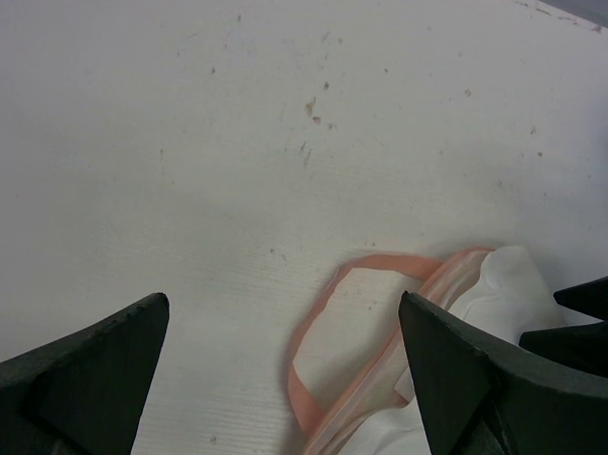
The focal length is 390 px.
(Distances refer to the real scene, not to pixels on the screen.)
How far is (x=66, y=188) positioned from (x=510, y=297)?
389mm

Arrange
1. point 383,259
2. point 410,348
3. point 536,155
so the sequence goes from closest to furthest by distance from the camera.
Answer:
point 410,348 → point 383,259 → point 536,155

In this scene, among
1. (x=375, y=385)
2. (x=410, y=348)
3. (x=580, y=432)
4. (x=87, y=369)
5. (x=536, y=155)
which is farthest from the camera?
(x=536, y=155)

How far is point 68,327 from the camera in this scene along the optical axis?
28.9 centimetres

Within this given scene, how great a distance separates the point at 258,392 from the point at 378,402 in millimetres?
98

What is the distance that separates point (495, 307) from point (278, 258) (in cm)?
19.9

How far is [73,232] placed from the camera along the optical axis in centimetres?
30.3

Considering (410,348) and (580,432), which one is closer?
(580,432)

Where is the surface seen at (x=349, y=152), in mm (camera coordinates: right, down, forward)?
(43, -72, 376)

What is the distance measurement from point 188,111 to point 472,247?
0.28 metres

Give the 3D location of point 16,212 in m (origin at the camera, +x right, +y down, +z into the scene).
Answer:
(-0.216, -0.011, 0.296)

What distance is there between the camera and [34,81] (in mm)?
318

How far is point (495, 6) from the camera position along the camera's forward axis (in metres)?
0.46

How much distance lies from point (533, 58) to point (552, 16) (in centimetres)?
7.6

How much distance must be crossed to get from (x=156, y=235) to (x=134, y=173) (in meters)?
0.05

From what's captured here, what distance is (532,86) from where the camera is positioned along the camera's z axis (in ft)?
1.49

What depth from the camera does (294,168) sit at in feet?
1.18

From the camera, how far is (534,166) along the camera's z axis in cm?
43.0

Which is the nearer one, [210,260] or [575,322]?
[210,260]

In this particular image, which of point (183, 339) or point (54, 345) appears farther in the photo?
point (183, 339)

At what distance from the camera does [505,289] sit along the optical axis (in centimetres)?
35.0

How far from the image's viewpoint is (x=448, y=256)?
0.38 m

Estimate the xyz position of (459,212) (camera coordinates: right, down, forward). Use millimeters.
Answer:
(157, -15, 393)
